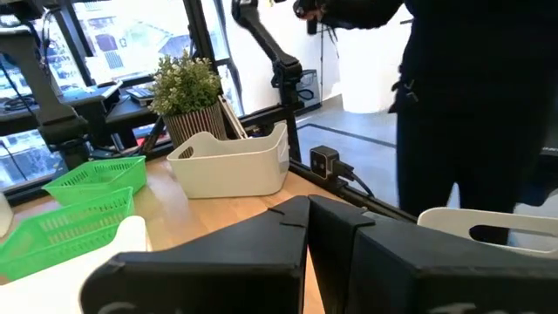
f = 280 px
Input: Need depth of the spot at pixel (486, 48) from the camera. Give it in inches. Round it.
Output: Approximately 20 inches.
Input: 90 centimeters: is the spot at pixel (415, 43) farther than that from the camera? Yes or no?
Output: no
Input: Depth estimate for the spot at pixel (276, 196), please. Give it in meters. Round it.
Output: Estimated at 0.49 meters.
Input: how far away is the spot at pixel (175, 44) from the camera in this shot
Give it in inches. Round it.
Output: 96 inches or so.
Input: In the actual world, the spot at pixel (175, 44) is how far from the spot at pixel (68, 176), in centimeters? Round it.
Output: It comes to 220 centimeters.
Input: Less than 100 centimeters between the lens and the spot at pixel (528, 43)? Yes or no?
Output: yes
